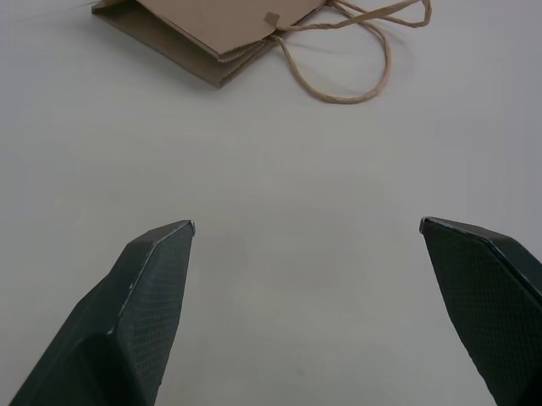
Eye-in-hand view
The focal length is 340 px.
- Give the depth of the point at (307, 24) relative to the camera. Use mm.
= 252
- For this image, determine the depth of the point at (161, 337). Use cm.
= 7.1
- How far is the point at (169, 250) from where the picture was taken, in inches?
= 3.1
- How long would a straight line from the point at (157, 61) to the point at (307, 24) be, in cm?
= 11.6
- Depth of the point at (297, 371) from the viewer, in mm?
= 104
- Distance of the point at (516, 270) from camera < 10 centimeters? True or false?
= true
